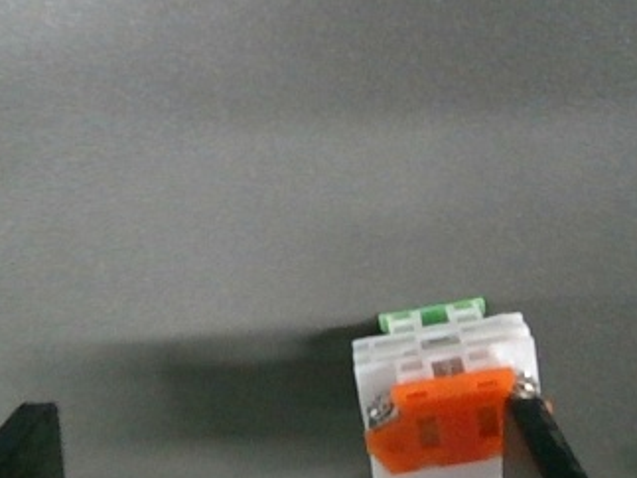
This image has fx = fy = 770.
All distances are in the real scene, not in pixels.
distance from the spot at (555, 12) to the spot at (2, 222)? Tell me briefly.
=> Looks like 12.4 cm.
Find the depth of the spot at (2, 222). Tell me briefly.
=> 16.7 cm, roughly.
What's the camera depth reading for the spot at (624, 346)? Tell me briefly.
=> Approximately 17.9 cm.
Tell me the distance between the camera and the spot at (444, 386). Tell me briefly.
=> About 15.1 cm from the camera.
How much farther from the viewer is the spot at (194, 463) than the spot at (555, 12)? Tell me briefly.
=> Depth difference is 4.4 cm.
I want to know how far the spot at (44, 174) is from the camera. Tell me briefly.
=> I'd estimate 16.2 cm.
